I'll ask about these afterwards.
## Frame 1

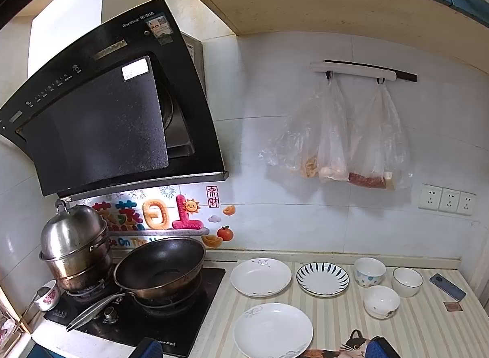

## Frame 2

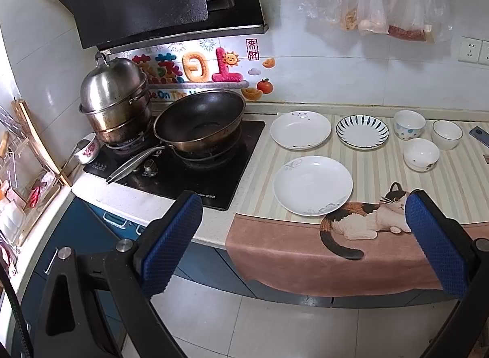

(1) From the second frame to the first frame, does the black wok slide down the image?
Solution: yes
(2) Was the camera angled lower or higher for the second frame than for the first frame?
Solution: lower
